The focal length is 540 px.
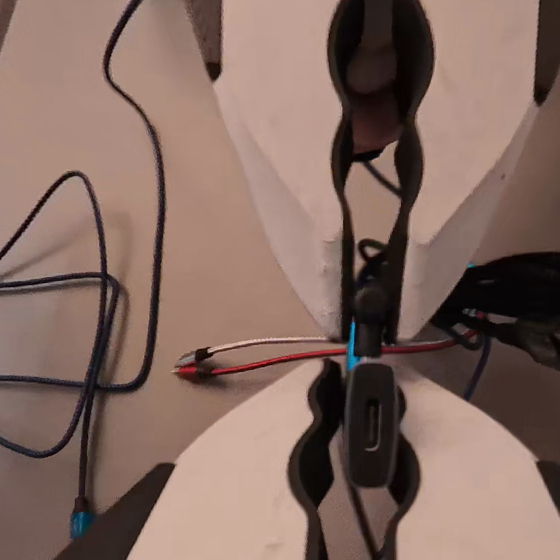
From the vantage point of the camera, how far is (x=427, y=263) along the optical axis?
10.7 centimetres

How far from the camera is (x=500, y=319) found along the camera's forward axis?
0.25 metres

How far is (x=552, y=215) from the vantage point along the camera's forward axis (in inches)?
12.03

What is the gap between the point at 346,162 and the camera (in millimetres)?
124

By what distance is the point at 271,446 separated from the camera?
95mm

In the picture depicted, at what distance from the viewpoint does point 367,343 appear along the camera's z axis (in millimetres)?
107

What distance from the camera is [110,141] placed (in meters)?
0.41
